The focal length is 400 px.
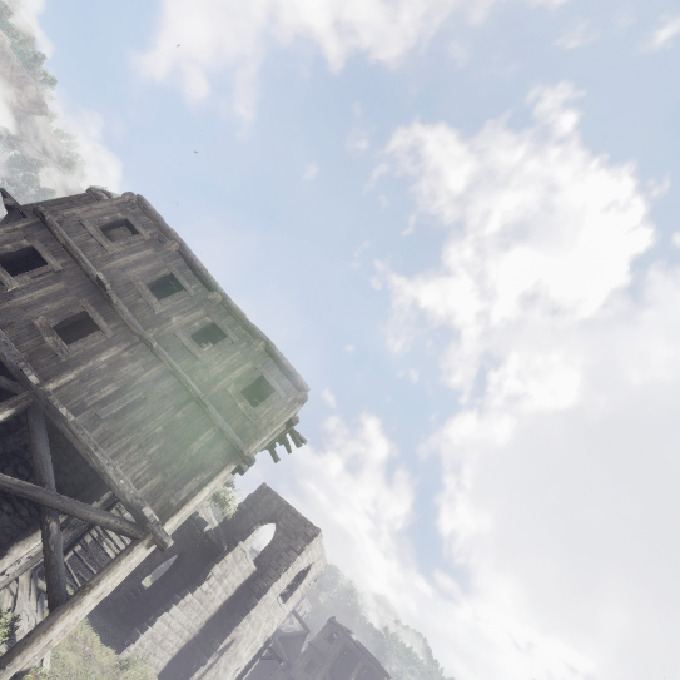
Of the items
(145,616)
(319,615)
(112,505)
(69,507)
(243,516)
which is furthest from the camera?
(319,615)

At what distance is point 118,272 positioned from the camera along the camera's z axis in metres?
12.6

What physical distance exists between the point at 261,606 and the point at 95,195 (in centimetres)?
2427

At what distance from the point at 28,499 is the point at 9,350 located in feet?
12.3

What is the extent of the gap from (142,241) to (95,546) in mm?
25844

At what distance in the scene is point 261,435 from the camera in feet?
39.8

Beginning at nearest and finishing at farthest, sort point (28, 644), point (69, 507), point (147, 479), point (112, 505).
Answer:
point (28, 644), point (69, 507), point (147, 479), point (112, 505)

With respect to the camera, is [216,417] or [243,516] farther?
[243,516]

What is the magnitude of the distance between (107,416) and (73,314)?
10.1 ft

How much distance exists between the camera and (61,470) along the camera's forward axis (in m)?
11.6

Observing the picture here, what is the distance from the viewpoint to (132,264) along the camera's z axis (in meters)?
12.9

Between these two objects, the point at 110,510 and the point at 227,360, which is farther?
the point at 110,510

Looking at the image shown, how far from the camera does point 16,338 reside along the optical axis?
10.7 metres

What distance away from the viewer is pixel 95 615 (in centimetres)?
1919

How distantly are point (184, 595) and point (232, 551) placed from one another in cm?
293

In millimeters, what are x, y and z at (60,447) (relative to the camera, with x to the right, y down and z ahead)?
(-8092, 3152, 11835)

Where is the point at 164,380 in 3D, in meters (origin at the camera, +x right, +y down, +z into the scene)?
(-5.04, 1.18, 11.69)

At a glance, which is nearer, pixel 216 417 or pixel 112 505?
pixel 216 417

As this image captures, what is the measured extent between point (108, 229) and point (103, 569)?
32.7 ft

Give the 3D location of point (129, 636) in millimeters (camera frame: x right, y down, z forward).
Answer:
(-9879, 13967, 18752)

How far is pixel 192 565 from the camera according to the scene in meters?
25.2

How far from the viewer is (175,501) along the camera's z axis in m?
10.5

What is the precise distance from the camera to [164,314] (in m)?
12.6
